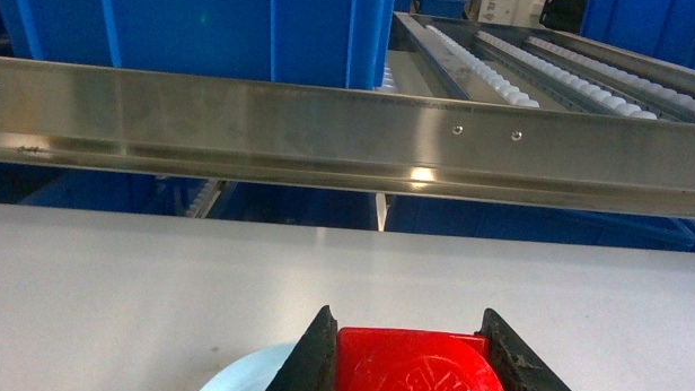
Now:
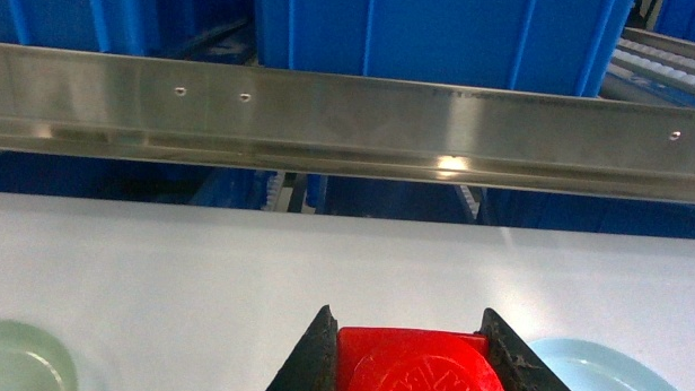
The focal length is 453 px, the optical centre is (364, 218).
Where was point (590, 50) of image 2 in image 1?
[348, 39]
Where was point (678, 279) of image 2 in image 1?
[497, 286]
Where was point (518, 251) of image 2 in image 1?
[330, 254]
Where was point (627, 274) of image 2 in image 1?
[442, 279]
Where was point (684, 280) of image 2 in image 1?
[503, 287]
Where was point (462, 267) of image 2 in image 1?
[258, 269]
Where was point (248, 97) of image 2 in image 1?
out of view
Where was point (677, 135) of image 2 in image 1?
[465, 131]
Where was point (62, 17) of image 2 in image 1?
out of view
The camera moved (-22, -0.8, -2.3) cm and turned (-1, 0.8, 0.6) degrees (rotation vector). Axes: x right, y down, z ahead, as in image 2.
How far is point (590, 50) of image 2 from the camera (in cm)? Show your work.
In image 1: (348, 39)
Lens distortion: small
With the camera's turn undone = (348, 39) rotated by (1, -0.8, -0.6) degrees = (340, 30)
Parallax in x = 340 − 590 = -250 px
Pixels from centre = 340 − 364 = -24 px
Depth = (focal length × move right − pixels from centre × move ahead) / parallax = (453 × (-22) − (-24) × (-2.3)) / (-250) = (-9966 − 55.2) / (-250) = -10021.2 / (-250) = 40.1 cm
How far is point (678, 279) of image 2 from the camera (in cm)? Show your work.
In image 1: (497, 286)
Lens distortion: small
With the camera's turn undone = (497, 286) rotated by (1, -0.8, -0.6) degrees = (491, 276)
Parallax in x = 491 − 678 = -187 px
Pixels from centre = 491 − 364 = 127 px
Depth = (focal length × move right − pixels from centre × move ahead) / parallax = (453 × (-22) − 127 × (-2.3)) / (-187) = (-9966 − (-292.1)) / (-187) = -9673.9 / (-187) = 51.7 cm
